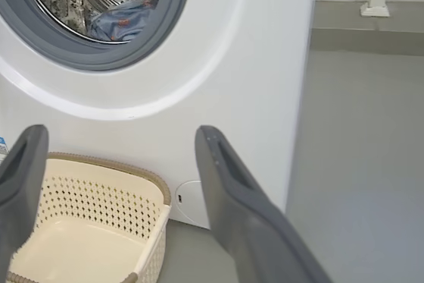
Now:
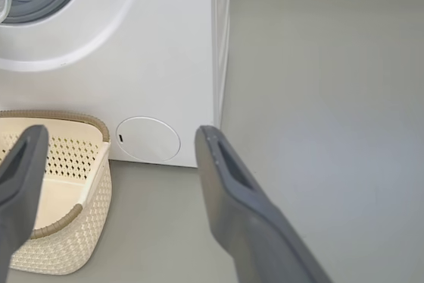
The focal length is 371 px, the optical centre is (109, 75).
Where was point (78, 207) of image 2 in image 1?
[133, 276]
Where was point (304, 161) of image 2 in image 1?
[383, 253]
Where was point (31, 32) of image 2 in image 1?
[103, 80]
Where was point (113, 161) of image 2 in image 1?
[170, 223]
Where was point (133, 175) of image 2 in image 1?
[187, 239]
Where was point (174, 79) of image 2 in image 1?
[250, 148]
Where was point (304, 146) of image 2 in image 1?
[384, 234]
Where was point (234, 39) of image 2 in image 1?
[304, 99]
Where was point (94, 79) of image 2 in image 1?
[162, 135]
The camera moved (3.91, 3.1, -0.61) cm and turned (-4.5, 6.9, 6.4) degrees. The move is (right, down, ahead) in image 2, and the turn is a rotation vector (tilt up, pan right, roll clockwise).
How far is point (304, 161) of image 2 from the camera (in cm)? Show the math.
Match in image 1: (383, 253)
Lens distortion: too large to triangulate
Depth by eye ≈ 56.8 cm
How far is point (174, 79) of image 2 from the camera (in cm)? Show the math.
Match in image 1: (250, 148)
Lens distortion: small
Corrected for the turn = (250, 148) rotated by (4.5, -6.9, -6.4) degrees = (205, 103)
Disparity in x = 205 - 174 = 31 px
Pixels from centre = 205 - 109 = 96 px
Depth = (focal length × move right - pixels from centre × move ahead) / disparity = (371 × 3.91 - 96 × (-0.61)) / 31 = (1450.61 - (-58.56)) / 31 = 1509.17 / 31 = 48.7 cm
